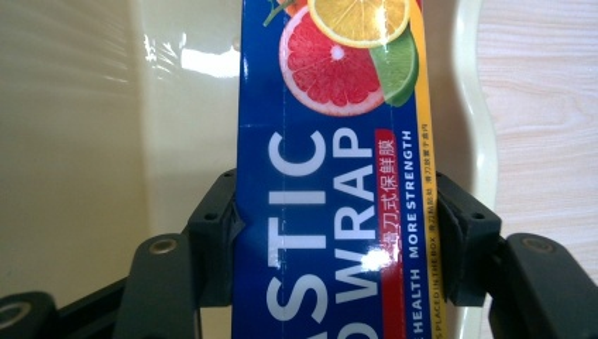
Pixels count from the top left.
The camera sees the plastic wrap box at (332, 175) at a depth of three inches.
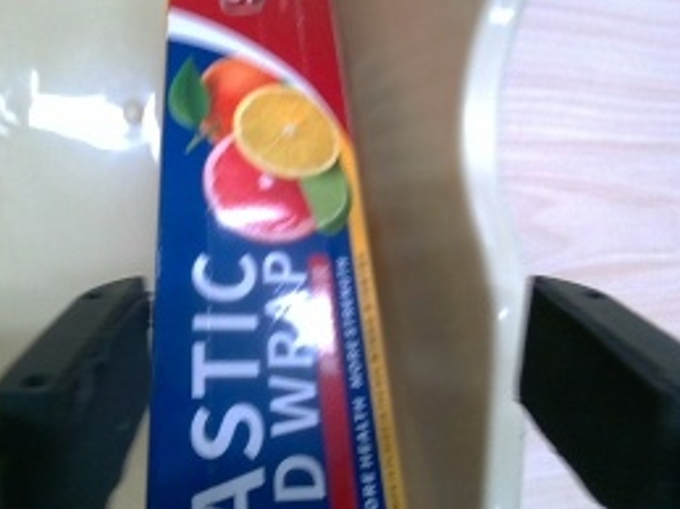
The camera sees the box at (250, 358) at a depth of five inches.
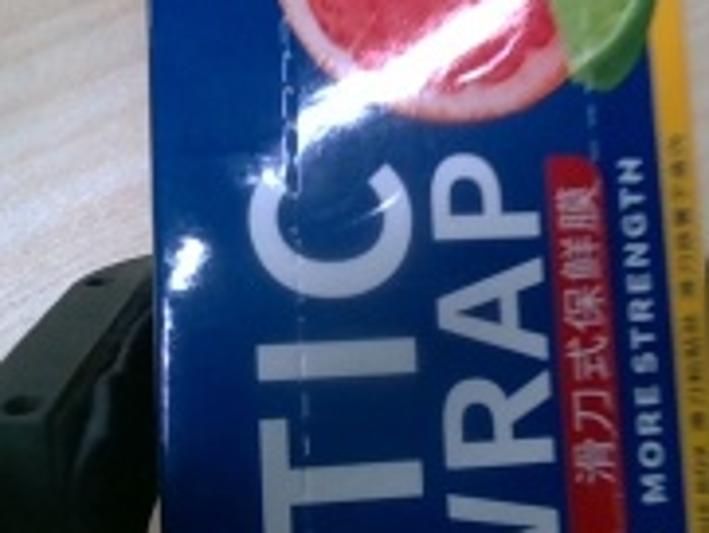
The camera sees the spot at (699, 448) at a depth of three inches.
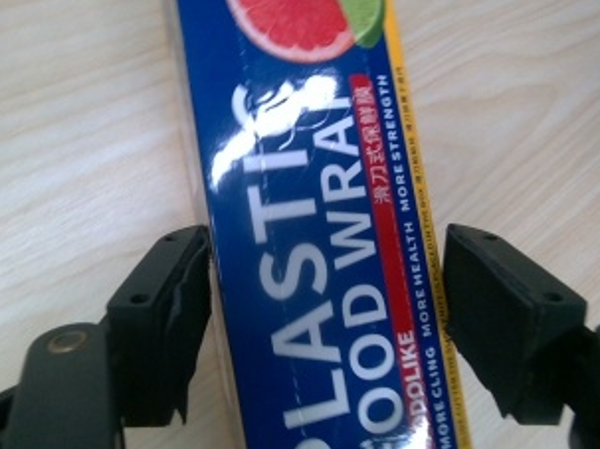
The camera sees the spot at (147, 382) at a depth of three inches.
